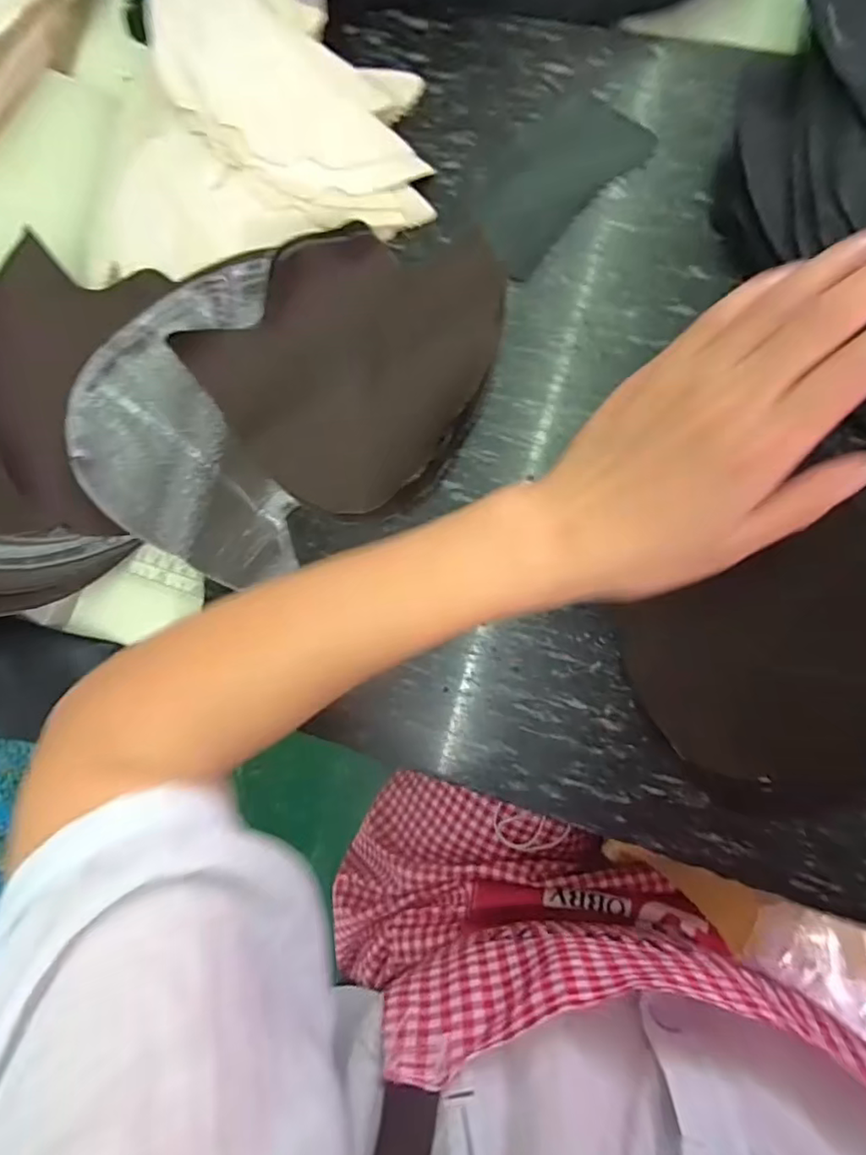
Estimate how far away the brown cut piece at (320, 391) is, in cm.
31.3
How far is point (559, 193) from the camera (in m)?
0.307
